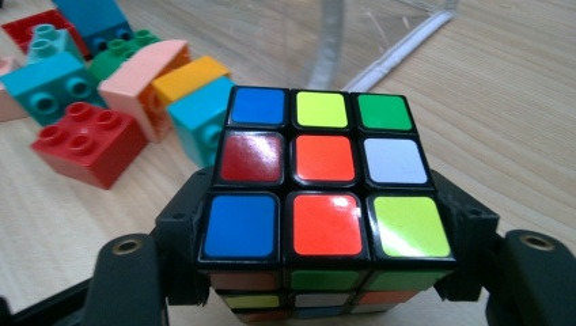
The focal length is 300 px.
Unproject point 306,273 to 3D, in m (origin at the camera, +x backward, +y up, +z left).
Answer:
(-0.061, -0.023, -0.004)

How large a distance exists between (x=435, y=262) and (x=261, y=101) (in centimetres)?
6.0

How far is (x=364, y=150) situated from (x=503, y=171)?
113 millimetres

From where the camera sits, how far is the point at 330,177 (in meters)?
0.072

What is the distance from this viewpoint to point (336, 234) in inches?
2.47

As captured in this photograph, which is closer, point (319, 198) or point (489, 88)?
point (319, 198)

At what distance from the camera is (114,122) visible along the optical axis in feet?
0.442

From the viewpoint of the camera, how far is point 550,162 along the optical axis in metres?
0.152

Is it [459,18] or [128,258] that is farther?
[459,18]

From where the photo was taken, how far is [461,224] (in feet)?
0.215

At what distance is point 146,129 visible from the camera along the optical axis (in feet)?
0.483

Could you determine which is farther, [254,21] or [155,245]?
[254,21]

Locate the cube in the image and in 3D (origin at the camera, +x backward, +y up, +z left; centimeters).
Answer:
(325, 182), at (-7.1, -0.5, -0.9)

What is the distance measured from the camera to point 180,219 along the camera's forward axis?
64 millimetres

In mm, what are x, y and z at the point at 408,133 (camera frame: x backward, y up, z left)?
(-82, 8, -33)

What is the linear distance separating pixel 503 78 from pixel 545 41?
0.070 meters

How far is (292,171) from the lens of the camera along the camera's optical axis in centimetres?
7.3

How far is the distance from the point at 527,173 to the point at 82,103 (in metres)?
0.220
